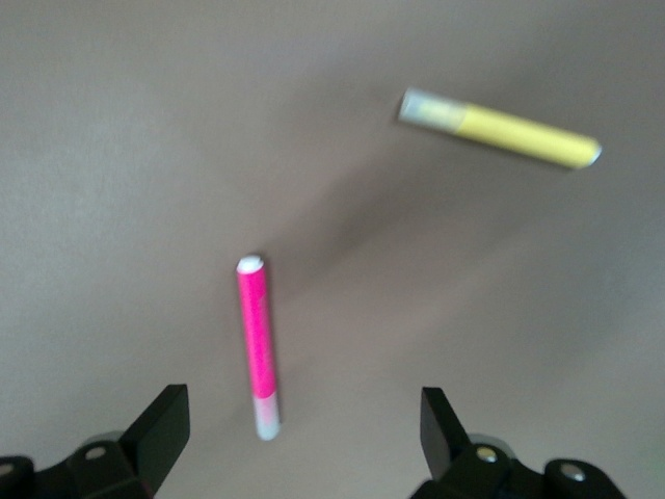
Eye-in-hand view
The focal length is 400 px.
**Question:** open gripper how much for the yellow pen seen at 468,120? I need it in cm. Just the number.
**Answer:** 2.1

